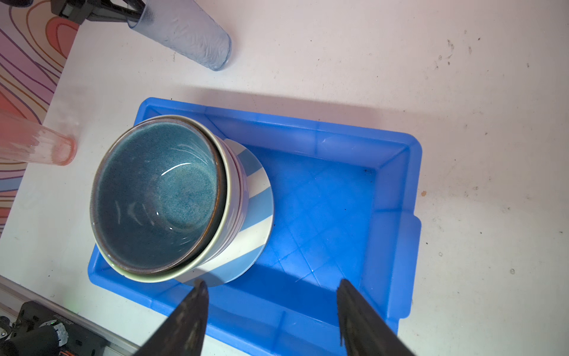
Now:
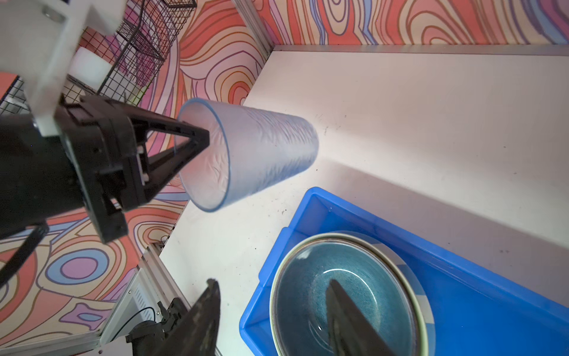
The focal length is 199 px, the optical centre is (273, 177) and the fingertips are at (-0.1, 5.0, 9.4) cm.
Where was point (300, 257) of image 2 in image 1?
[120, 154]
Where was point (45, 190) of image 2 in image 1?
out of view
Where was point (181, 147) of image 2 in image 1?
out of view
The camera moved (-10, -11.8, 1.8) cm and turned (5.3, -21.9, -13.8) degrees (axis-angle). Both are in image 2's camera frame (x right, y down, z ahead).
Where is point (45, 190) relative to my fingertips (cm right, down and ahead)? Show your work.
In image 1: out of view, so can't triangulate
Depth ~ 10.6 cm
Right of the camera = (x - centre x) * depth / focal length = (45 - 273) * 10.6 / 199 = -12.1 cm
Down from the camera = (y - centre y) * depth / focal length = (190 - 177) * 10.6 / 199 = 0.7 cm
Offset = (right, down, depth) - fingertips = (-12.1, 0.7, 10.6) - (-0.1, 5.0, 9.4) = (-12.0, -4.3, 1.2) cm
Between the fingers? no
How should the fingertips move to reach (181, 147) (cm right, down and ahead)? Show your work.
In image 1: out of view, so can't triangulate
Depth ~ 18.2 cm
Right of the camera ~ -8.4 cm
Down from the camera ~ -2.5 cm
Offset = (right, down, depth) - fingertips = (-8.4, -2.5, 18.2) - (-0.1, 5.0, 9.4) = (-8.3, -7.5, 8.8) cm
Between the fingers? no
